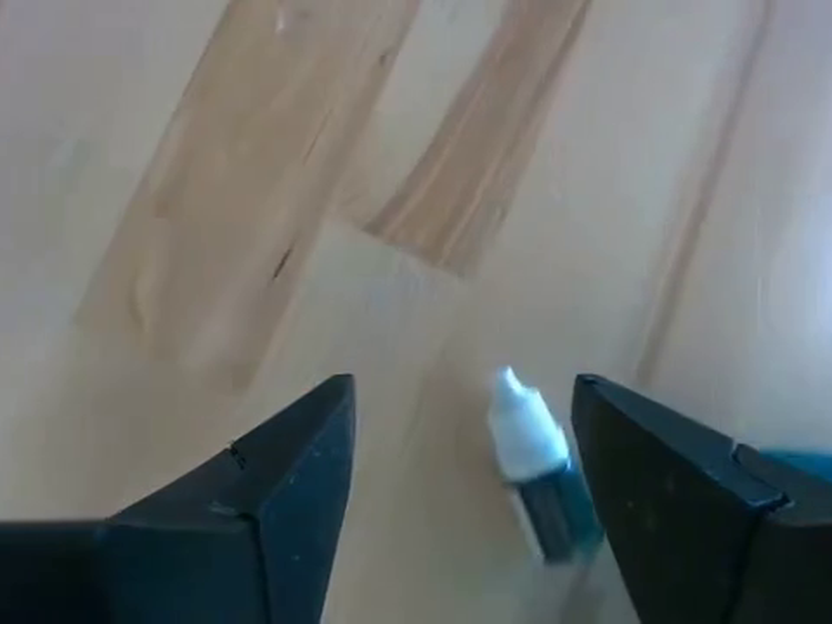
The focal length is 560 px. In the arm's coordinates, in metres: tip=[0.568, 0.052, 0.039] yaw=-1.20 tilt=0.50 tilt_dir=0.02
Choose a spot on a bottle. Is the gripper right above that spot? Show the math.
Bottle: at (552, 496)
Spot straight below the gripper: (440, 398)
Gap right in the picture ≈ 0.023 m
Gap up in the picture ≈ -0.023 m
Picture right, in the arm's axes = (cos(yaw), sin(yaw)) = (cos(-1.20), sin(-1.20)) = (0.362, -0.932)
Picture up, in the arm's axes = (-sin(yaw), cos(yaw)) = (0.932, 0.362)
Move = gap right × picture right + gap up × picture up = 0.023 × (0.362, -0.932) + (-0.023) × (0.932, 0.362) = (-0.013, -0.030) m
New position = tip + move = (0.568, 0.052) + (-0.013, -0.030) = (0.555, 0.022) m
Distance to move = √((-0.013)² + (-0.030)²) = 0.033 m
Lined up (within 0.02 m)? 0.033 ≥ 0.02, so no
